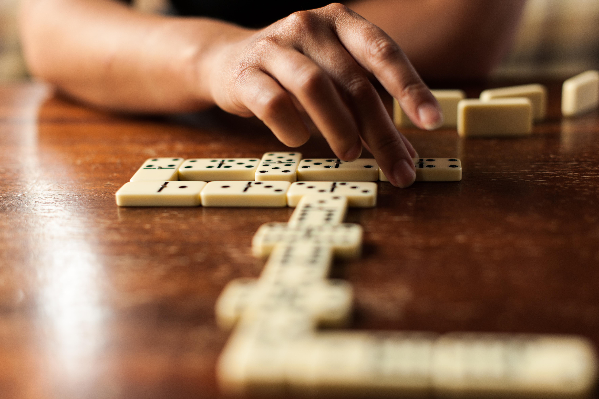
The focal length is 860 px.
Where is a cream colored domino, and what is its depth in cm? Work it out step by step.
Pixel: (309, 234)
Endpoints: (254, 237), (362, 237)
Size in pixels = 362 - 254 = 108 px
Actual size ~ 4.8 cm
Depth = focal length * actual size / size in pixels = 860 * 4.8 / 108 = 38.2 cm
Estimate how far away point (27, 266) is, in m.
0.378
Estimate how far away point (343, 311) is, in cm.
32.7
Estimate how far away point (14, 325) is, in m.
0.337
